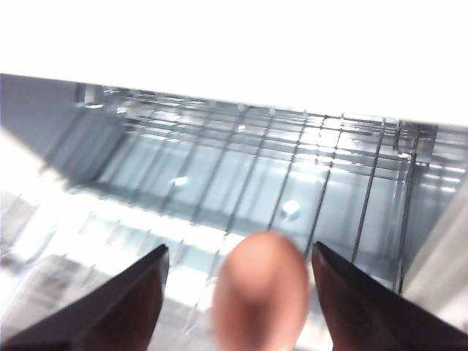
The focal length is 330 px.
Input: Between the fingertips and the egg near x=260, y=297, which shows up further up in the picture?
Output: The fingertips.
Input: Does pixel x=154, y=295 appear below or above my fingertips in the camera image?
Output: Below.
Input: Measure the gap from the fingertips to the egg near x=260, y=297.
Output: 1.9 cm.
